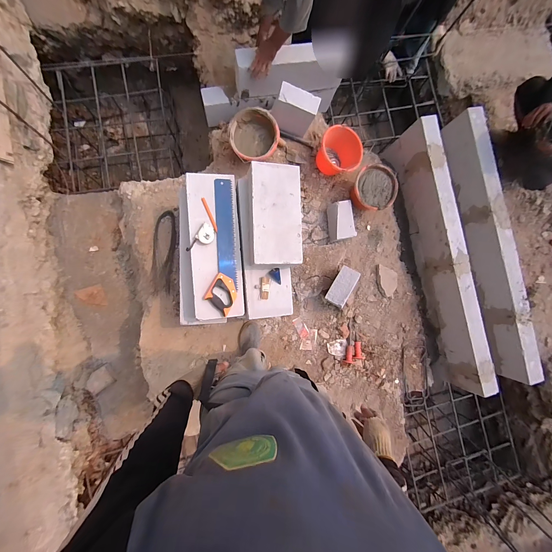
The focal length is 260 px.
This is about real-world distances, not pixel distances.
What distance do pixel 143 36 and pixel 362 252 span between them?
2.024 meters

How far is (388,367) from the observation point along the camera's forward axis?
1.509m

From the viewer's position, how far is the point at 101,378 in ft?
4.540

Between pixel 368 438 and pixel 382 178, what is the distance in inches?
49.07

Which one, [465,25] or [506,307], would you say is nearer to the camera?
[506,307]

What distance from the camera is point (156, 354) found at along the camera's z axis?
4.055 feet

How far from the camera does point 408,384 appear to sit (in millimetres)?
1521

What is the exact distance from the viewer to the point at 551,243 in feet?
5.540

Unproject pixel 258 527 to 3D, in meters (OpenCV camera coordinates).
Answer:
(-0.013, 0.179, 0.185)

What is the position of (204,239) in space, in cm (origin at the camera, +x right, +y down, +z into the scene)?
(-28.2, -14.3, 102.1)

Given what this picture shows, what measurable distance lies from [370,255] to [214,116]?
121.1 centimetres

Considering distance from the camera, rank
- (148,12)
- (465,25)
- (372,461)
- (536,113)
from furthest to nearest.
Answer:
(465,25)
(148,12)
(536,113)
(372,461)

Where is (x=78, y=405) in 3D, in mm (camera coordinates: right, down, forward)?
(-1024, 670, 1345)

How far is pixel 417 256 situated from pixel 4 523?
7.454 ft

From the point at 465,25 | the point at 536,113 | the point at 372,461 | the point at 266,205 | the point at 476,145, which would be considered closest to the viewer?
the point at 372,461

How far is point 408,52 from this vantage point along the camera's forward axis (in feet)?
5.820

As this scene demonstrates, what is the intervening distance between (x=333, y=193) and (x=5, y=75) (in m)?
1.792

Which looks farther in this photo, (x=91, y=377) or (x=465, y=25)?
(x=465, y=25)

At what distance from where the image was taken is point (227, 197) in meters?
1.082

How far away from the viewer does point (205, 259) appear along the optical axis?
3.393ft

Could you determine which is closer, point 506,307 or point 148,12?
point 506,307

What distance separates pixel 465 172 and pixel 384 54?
90.2 centimetres

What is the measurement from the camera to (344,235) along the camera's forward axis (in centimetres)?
138.5
